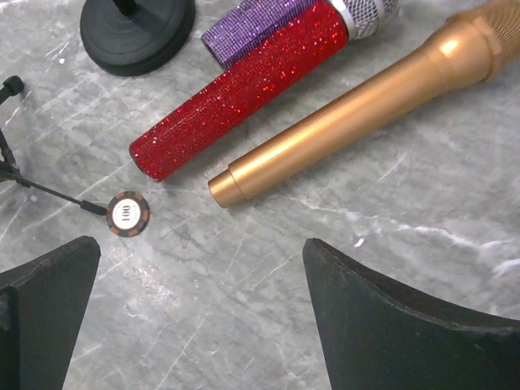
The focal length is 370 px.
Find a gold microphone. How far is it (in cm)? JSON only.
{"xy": [484, 37], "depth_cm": 22.5}
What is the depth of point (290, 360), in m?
0.261
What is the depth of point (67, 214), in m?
0.334
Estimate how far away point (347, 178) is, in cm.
27.4
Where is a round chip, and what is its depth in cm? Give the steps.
Pixel: (127, 210)
Edge pixels: (128, 191), (128, 237)
Size in the image = 237 - 191 = 46 px
Physical size ≈ 3.9 cm
Depth = focal length × physical size / size in the image = 370 × 3.9 / 46 = 31.4 cm
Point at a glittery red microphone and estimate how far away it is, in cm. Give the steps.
Pixel: (335, 21)
Edge pixels: (247, 55), (275, 95)
Size in the image = √((275 - 247)² + (95 - 55)²) = 49 px
Physical size ≈ 3.7 cm
Depth = focal length × physical size / size in the image = 370 × 3.7 / 49 = 27.9 cm
